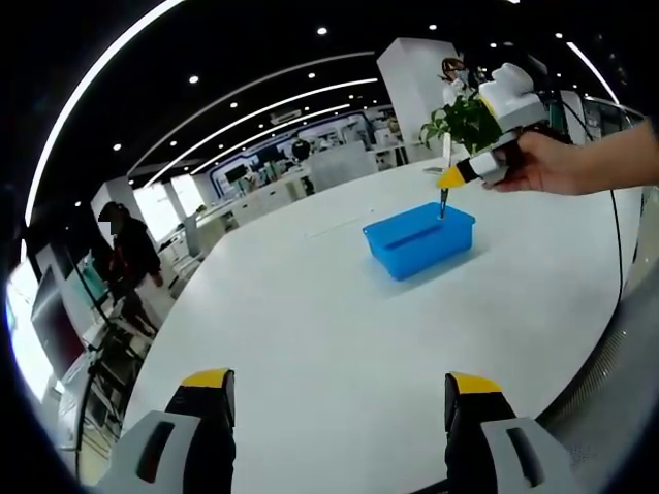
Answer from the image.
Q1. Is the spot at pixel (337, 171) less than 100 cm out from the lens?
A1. No.

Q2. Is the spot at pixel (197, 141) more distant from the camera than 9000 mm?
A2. No.

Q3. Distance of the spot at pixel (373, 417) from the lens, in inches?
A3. It's roughly 6.1 in from the lens.

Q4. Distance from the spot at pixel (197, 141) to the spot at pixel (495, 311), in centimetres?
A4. That's roughly 562.0 cm.

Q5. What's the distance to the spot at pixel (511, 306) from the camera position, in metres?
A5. Close to 0.190 m.

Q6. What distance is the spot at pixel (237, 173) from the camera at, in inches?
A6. It's 189.8 in away.

